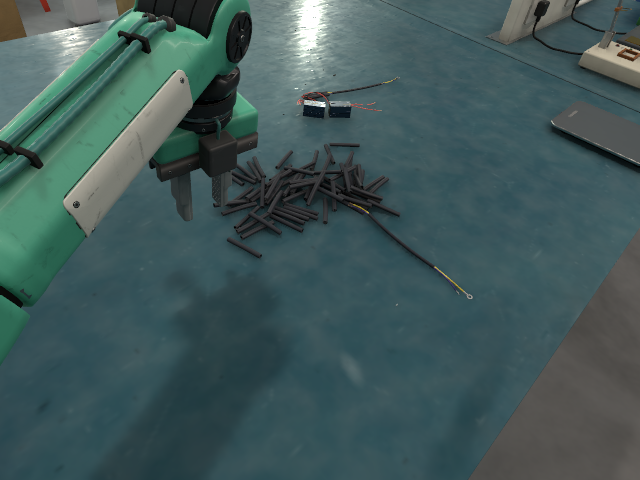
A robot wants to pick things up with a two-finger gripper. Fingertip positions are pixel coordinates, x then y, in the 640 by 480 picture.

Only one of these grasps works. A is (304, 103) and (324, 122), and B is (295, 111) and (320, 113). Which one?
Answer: A

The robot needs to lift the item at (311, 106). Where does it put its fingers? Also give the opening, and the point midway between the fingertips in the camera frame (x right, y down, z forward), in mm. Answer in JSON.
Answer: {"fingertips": [[294, 116], [329, 106]], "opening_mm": 87, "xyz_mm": [-15, -258, 919]}

